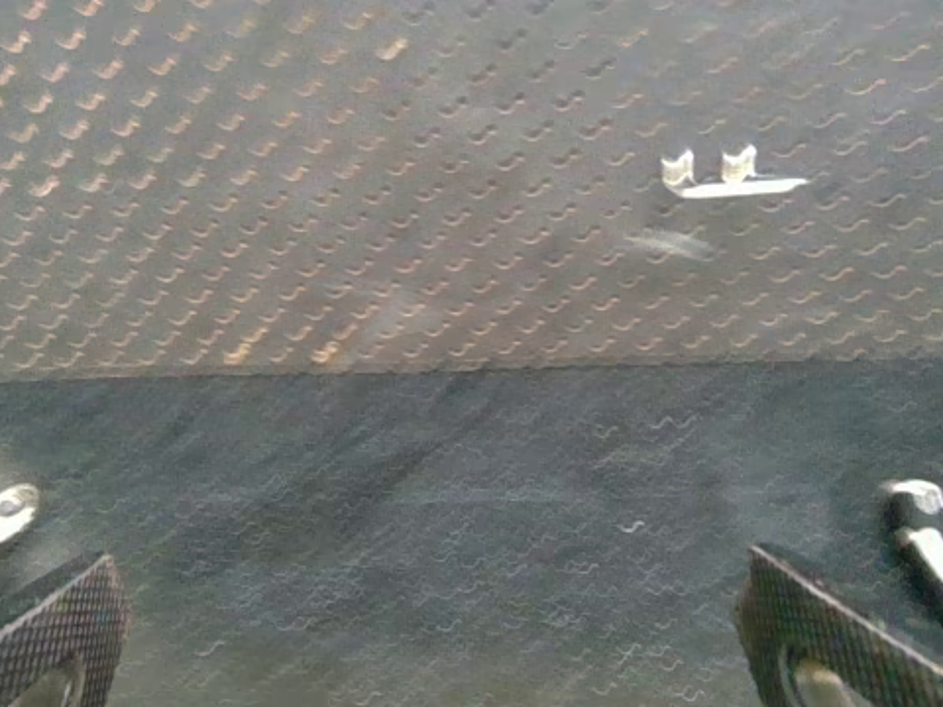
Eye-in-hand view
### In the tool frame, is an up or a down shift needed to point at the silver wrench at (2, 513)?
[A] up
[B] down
[B] down

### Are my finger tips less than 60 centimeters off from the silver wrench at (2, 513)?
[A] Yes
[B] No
[A] Yes

